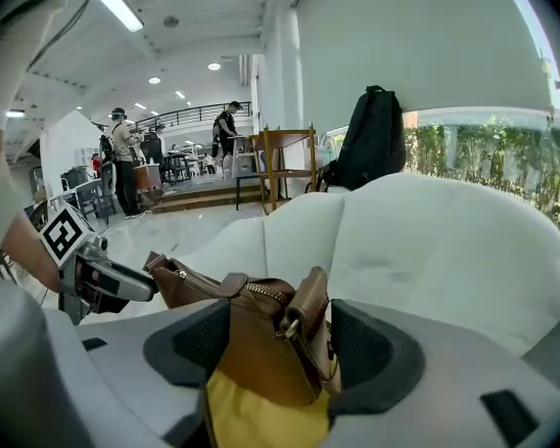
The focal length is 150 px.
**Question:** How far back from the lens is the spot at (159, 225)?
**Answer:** Approximately 153.3 cm.

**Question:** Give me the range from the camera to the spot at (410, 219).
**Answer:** Approximately 22.1 cm.

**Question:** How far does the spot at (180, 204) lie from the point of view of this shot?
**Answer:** Maybe 204.3 cm.

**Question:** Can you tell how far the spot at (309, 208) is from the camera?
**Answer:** Roughly 42.0 cm from the viewpoint.

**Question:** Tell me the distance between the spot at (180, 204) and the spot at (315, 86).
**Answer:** Around 223.9 cm.

